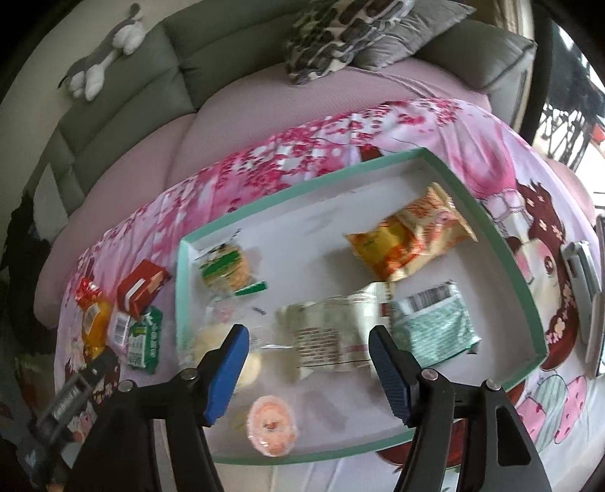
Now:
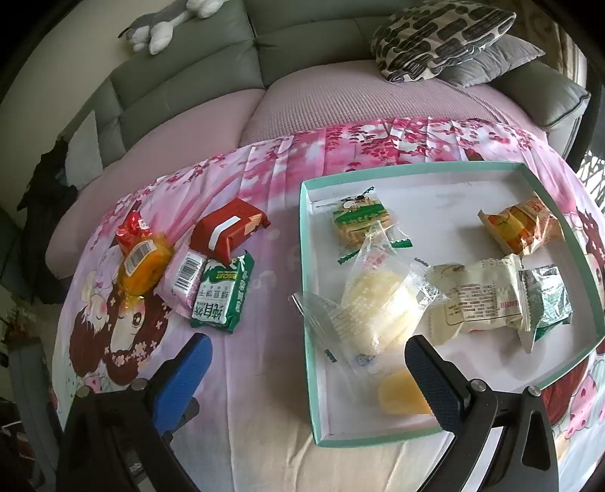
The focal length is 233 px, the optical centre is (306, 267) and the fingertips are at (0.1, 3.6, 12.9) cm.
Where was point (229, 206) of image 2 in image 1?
[137, 269]
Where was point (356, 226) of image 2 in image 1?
[215, 278]
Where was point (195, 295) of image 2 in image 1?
[127, 346]
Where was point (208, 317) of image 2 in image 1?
[135, 363]
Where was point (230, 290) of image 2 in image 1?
[143, 342]
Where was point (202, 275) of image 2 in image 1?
[129, 330]
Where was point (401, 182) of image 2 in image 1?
[270, 213]
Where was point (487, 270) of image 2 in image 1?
[329, 311]
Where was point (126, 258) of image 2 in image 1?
[84, 320]
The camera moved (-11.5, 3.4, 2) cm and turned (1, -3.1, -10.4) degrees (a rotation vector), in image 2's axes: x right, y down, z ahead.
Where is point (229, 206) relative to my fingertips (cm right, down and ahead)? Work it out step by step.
Match in image 1: (137, 269)
Lens distortion: too large to triangulate
Depth: about 22.6 cm
Right of the camera: about -8.0 cm
Down from the camera: about -6.3 cm
From the fingertips = (right, down, depth) - fingertips = (-8.0, -6.3, 22.6) - (0.1, 3.6, 12.9) = (-8.1, -9.9, 9.7) cm
If I closed now, would that point be between the fingertips? no
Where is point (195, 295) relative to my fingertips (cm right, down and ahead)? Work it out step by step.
Match in image 1: (127, 346)
Lens distortion: too large to triangulate
Depth: about 20.4 cm
Right of the camera: about -10.7 cm
Down from the camera: about 2.6 cm
From the fingertips = (right, down, depth) - fingertips = (-10.7, 2.6, 20.4) - (0.1, 3.6, 12.9) = (-10.8, -1.0, 7.5) cm
If I closed now, would that point be between the fingertips? no
